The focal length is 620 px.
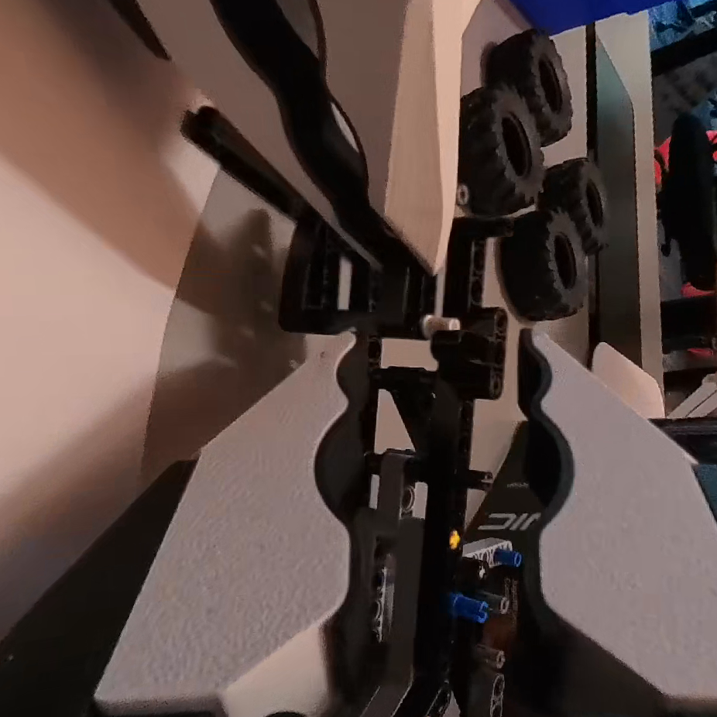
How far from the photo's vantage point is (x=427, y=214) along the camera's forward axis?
0.136 metres

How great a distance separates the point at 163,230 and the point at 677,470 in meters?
0.131

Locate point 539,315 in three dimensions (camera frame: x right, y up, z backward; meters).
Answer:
(0.094, 0.022, -0.306)

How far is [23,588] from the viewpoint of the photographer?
0.420 feet

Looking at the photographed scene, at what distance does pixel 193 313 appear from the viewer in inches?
6.60

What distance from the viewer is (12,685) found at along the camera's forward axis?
6.7 cm

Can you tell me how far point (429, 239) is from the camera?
0.141 m

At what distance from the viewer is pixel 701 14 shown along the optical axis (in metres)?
4.345

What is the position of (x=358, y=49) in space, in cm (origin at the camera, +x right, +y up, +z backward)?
(0.1, 5.3, -11.2)

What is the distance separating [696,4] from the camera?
4.500 metres

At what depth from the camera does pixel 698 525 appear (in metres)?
0.075

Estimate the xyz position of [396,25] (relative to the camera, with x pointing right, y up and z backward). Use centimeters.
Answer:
(0.8, 5.5, -10.6)

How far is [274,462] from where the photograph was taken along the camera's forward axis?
3.71 inches
